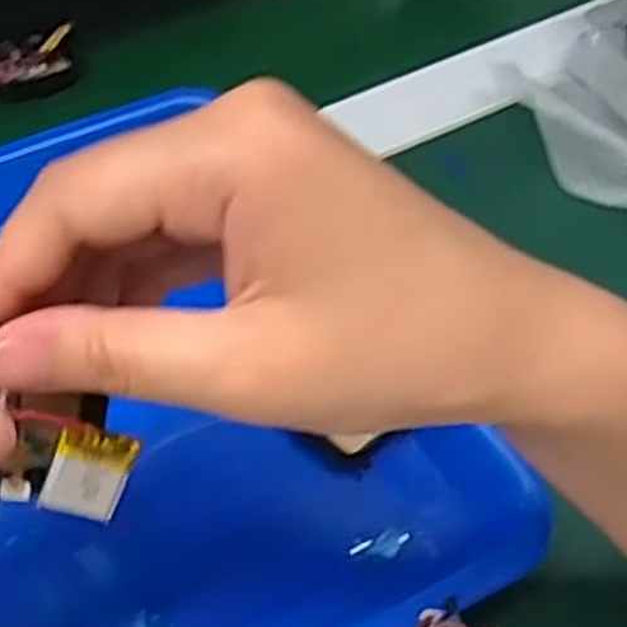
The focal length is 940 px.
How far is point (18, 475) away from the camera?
20.3 cm

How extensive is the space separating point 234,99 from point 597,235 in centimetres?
31.3

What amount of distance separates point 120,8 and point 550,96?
1.742m

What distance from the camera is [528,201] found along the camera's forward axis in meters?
0.472

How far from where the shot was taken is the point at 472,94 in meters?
0.479

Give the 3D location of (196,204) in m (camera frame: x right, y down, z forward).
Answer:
(-0.023, -0.021, 0.185)

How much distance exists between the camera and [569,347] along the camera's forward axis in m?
0.208

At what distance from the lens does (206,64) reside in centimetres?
209.7

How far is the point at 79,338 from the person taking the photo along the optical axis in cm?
19.2

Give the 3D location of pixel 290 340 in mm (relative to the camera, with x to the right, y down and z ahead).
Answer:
(-5, 6, 190)

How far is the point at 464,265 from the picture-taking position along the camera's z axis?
0.659ft

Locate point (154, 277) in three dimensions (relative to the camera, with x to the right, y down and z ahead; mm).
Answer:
(-41, -8, 237)

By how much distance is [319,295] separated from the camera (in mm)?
189

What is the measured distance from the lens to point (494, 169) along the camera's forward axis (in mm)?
473
